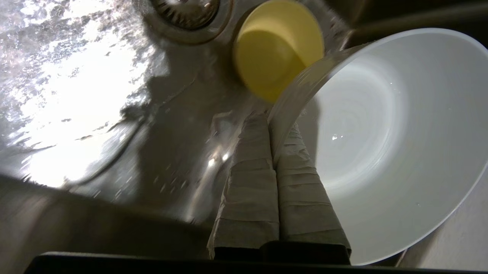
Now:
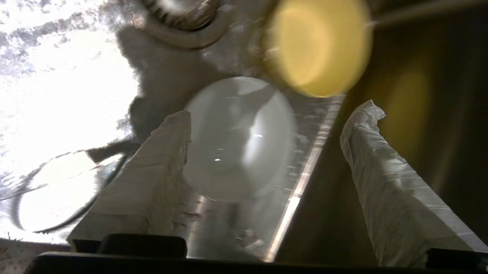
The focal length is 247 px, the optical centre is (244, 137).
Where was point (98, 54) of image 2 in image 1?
[115, 43]
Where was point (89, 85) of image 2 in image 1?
[106, 68]
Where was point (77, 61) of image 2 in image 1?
[98, 47]
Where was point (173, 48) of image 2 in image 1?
[178, 41]
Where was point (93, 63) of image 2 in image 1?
[111, 50]
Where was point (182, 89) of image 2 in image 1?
[182, 77]
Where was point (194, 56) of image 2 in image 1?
[195, 49]
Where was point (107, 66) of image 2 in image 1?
[121, 53]
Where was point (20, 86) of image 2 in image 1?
[52, 64]
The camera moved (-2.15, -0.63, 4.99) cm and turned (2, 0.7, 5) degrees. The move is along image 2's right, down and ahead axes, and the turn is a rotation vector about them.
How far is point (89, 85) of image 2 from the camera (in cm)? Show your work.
Same point in image 1: (106, 68)
Lens distortion: small
With the camera's turn undone = (106, 68) rotated by (-2, -0.7, -5) degrees = (98, 89)
Shift in x = 98 − 89 = 9 px, too small to triangulate
Estimated depth ≈ 22.8 cm
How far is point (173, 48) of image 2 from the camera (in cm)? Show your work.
Same point in image 1: (178, 41)
Lens distortion: small
With the camera's turn undone = (178, 41) rotated by (-2, -0.7, -5) degrees = (168, 57)
Shift in y = 57 − 48 = 9 px, too small to triangulate
Estimated depth ≈ 25.2 cm
